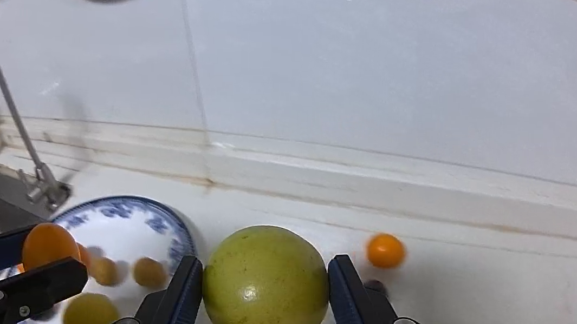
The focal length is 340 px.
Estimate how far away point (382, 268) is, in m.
0.271
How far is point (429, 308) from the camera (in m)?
0.239
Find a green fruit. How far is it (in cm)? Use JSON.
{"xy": [264, 278], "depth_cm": 10.4}
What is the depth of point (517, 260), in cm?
25.7
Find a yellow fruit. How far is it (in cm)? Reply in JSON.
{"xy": [90, 315], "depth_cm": 20.8}
